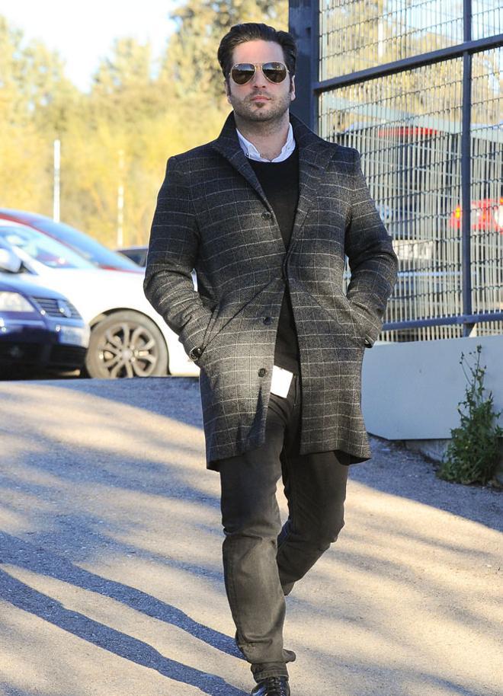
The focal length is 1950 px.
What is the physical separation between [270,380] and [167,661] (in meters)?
1.25

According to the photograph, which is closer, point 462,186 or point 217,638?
point 217,638

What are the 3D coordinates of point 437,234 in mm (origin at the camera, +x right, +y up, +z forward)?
(1160, 712, 12185)

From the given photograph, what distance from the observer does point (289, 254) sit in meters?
6.06

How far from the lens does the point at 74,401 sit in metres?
13.9

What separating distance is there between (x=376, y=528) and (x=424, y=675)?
3249 millimetres

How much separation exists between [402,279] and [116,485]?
2.79 m

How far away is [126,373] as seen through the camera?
18077 millimetres

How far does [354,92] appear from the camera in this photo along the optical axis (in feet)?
42.5

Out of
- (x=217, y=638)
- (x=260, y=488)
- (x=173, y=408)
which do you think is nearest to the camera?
(x=260, y=488)

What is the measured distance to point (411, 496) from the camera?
10835 mm

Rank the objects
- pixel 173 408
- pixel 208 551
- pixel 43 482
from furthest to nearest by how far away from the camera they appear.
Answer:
pixel 173 408, pixel 43 482, pixel 208 551

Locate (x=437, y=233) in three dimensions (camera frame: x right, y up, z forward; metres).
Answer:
(1.16, 0.72, 12.18)

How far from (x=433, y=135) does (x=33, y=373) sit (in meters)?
7.76

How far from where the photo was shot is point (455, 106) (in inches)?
470

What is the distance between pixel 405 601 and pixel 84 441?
459cm

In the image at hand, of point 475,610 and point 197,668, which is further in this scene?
point 475,610

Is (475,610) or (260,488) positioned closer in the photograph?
(260,488)

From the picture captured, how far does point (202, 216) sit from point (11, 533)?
3.51m

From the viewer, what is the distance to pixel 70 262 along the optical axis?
64.2 feet

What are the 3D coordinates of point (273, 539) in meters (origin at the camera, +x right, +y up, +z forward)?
(0.07, -0.58, 5.95)

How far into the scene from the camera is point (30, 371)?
738 inches

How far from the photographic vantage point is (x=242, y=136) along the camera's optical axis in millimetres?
6298
